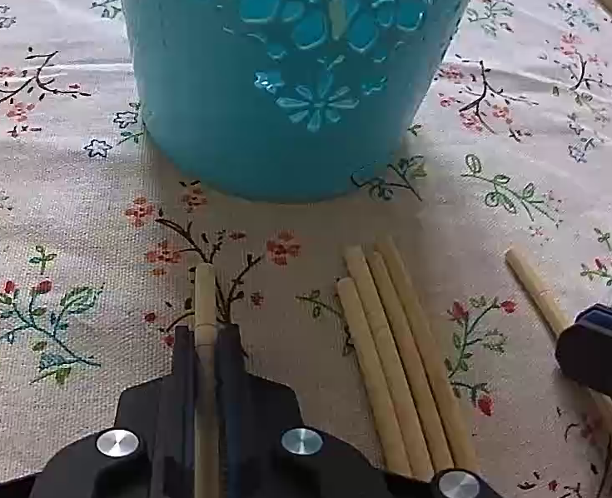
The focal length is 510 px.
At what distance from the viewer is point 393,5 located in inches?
4.10

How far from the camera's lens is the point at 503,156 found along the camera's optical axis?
19.6 centimetres

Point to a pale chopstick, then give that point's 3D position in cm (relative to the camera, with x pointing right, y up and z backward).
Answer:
(205, 303), at (-2.7, -1.5, -13.8)

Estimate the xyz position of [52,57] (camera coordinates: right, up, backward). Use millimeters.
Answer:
(-105, 82, -187)

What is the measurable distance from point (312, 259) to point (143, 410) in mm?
76

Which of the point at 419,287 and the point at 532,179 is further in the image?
the point at 532,179

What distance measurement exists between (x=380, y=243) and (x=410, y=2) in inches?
3.01

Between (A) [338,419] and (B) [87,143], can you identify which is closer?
(A) [338,419]

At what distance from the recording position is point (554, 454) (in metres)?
0.13

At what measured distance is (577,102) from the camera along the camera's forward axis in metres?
0.23

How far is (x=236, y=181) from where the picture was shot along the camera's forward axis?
156 mm

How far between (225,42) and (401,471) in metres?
0.11

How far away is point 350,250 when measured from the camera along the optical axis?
156mm

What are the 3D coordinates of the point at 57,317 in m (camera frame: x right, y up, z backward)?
(-0.066, -0.020, -0.126)

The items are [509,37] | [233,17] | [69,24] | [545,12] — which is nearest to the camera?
[233,17]

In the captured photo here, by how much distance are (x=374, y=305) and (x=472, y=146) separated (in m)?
0.09

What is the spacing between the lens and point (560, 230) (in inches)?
7.07

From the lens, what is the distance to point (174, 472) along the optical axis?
0.247 feet
